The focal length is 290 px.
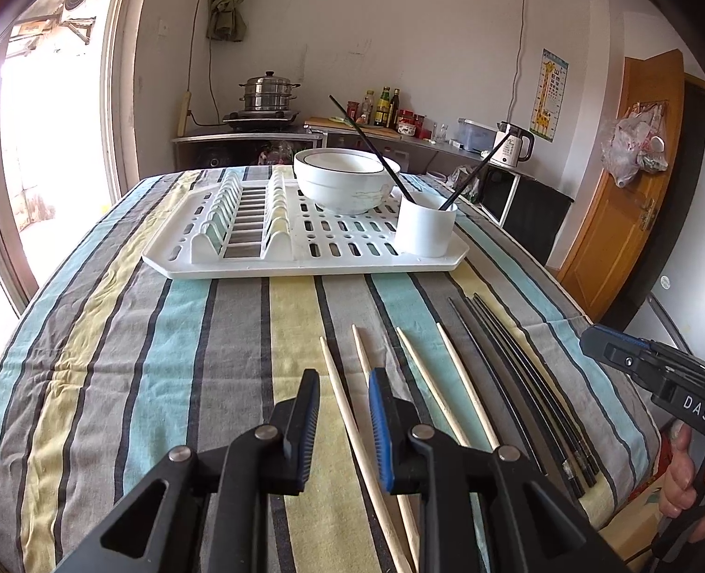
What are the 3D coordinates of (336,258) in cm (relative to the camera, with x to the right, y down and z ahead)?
(-1.7, -2.9, 30.1)

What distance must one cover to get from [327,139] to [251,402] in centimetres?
124.6

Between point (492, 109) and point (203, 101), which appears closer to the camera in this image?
point (203, 101)

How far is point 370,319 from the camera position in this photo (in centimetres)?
24.7

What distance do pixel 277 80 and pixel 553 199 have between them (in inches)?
71.48

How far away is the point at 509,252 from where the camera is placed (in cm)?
41.7

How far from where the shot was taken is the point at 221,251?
28.0 cm

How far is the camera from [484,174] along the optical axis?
1557mm

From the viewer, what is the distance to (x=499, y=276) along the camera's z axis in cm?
35.0

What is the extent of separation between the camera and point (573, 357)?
24.5 centimetres

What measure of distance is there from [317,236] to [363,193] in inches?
3.27

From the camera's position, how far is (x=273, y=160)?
4.005 feet

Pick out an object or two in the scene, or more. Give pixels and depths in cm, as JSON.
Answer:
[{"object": "bowls", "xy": [345, 181], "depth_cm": 33.8}, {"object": "white drying rack", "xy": [235, 267], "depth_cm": 25.6}, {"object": "white cup", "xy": [425, 230], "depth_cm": 30.9}, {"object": "kettle", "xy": [515, 143], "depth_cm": 112.8}, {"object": "wooden chopsticks", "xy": [347, 411], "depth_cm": 17.1}, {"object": "steamer pot", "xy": [268, 92], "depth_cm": 110.1}]

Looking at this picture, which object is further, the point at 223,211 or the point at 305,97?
the point at 305,97

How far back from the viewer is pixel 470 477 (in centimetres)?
6.0

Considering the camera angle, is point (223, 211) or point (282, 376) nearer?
point (282, 376)

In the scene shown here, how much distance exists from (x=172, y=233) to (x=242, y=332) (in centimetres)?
19.0

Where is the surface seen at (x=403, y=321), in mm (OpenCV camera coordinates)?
(45, 31, 251)
